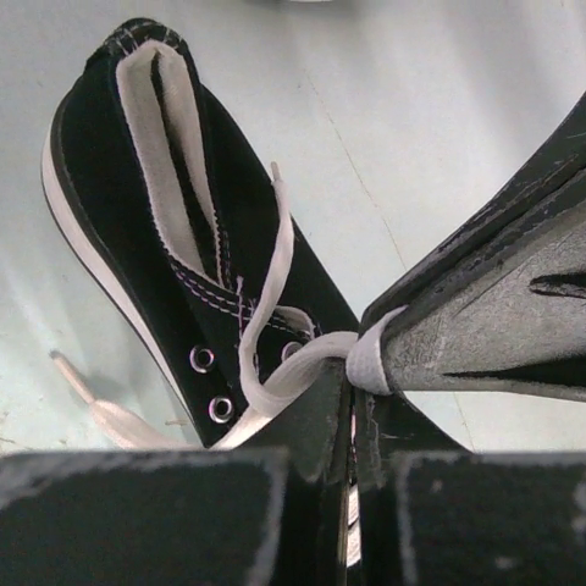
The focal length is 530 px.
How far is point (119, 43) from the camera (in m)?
0.119
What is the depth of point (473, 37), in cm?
28.4
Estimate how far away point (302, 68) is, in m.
0.223
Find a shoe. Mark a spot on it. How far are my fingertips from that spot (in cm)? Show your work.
Where the fingertips would meet: pixel (354, 356), depth ≈ 14.9 cm
Shoe: pixel (166, 200), depth ≈ 13.7 cm
Forward = object depth - fingertip depth = 13.7 - 14.9 = -1.2 cm
Right of the fingertips ≈ -4.9 cm
Down from the fingertips ≈ -4.2 cm
Distance = √(forward² + right² + down²) = √((-1.2)² + (-4.9)² + (-4.2)²) = 6.6 cm
